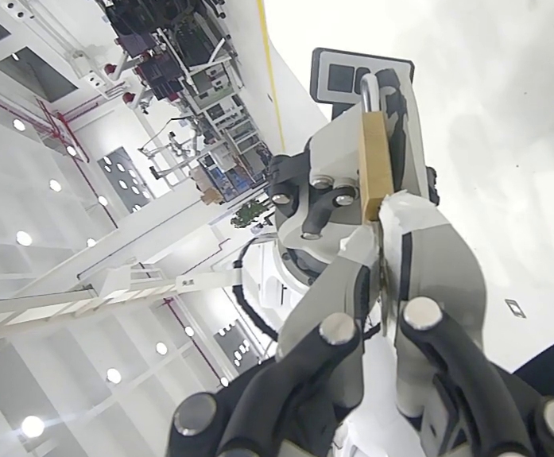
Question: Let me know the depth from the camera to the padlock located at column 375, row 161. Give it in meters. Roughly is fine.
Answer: 0.15 m

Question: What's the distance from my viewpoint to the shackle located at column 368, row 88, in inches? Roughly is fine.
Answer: 8 in

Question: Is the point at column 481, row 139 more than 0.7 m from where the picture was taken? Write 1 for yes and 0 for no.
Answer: 0

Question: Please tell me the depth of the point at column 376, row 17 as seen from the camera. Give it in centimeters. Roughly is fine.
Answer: 39 cm

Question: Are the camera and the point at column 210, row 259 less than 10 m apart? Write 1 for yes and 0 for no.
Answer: 1

